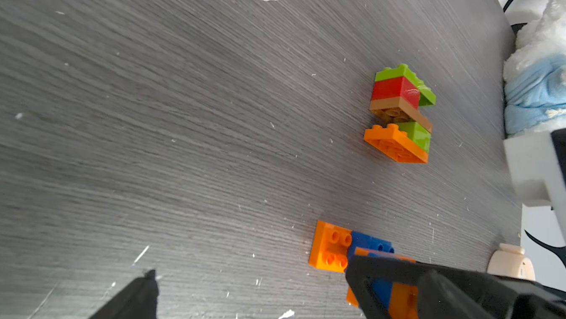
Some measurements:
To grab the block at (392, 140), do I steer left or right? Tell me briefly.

Right, no doubt.

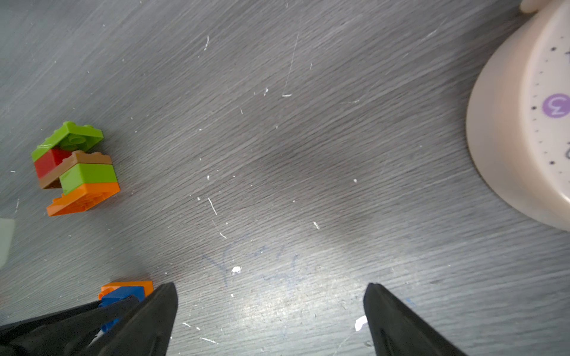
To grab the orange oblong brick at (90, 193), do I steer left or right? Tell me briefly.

Left, no doubt.

